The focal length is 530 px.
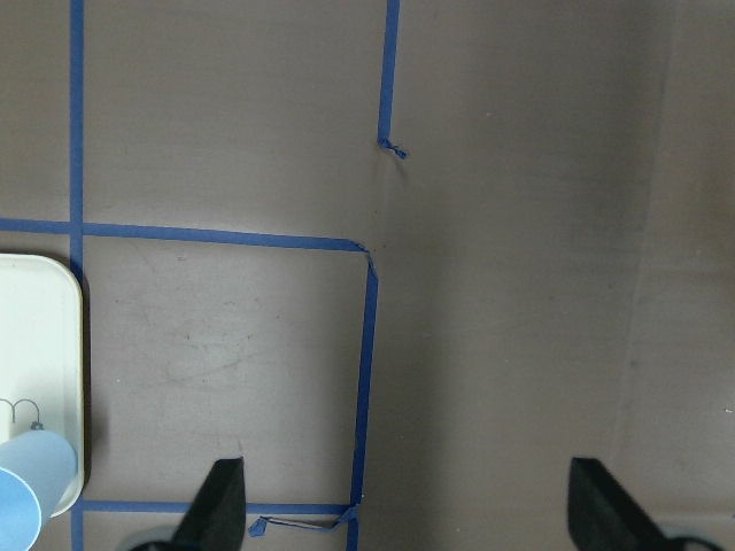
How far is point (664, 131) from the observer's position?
45.7cm

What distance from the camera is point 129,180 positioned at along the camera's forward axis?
42.2 centimetres

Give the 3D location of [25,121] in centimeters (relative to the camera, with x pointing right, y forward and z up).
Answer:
(-26.5, 40.9, 12.1)

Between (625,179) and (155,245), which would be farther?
(625,179)

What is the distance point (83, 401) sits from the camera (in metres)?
0.444

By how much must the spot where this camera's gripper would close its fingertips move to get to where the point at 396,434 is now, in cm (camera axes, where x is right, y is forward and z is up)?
(1.1, 31.5, -8.2)

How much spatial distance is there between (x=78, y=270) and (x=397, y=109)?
11.37 inches

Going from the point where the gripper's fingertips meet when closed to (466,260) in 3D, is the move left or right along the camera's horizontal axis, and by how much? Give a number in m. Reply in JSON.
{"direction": "right", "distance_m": 0.070}

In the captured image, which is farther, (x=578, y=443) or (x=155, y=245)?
(x=578, y=443)

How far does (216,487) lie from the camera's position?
12.7 cm

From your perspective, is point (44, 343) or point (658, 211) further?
point (658, 211)

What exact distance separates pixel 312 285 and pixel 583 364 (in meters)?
0.254

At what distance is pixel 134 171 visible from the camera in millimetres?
422

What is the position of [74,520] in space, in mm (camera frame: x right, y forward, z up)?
(-257, 460, -211)

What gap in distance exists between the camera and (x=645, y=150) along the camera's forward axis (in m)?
0.458

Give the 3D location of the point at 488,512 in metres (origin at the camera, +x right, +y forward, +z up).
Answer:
(0.110, 0.495, -0.218)

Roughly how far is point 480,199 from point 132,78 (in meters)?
0.293

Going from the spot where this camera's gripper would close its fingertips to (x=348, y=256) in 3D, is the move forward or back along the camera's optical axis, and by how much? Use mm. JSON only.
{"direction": "forward", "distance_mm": 287}

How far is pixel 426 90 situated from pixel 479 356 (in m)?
0.231

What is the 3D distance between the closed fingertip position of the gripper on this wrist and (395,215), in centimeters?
30.6

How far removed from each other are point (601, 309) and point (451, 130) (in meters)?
0.208

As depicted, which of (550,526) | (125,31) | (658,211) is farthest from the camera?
(550,526)

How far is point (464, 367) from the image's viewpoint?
47.2 centimetres

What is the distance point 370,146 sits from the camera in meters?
0.435

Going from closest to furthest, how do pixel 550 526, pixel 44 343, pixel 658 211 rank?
pixel 44 343, pixel 658 211, pixel 550 526

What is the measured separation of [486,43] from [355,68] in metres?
0.109

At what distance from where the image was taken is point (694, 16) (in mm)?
445
